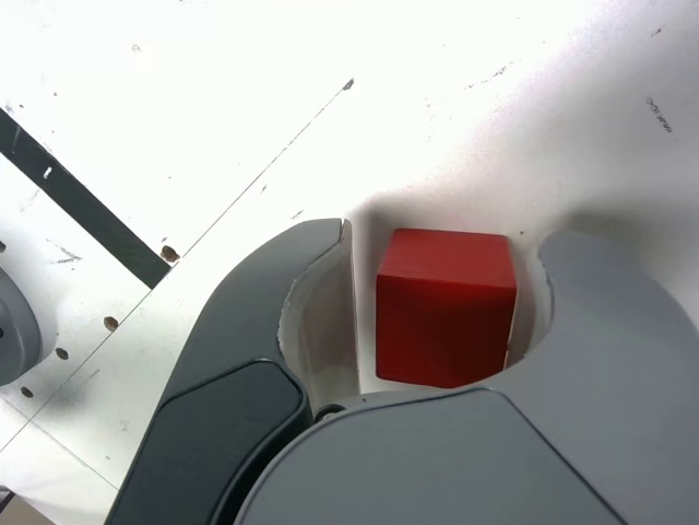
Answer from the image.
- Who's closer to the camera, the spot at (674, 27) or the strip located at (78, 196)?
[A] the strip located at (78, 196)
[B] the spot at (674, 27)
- B
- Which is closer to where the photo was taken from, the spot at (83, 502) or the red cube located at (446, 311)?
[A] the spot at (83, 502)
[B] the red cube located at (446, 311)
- B
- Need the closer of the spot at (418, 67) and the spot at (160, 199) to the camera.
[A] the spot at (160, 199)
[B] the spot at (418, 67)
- B
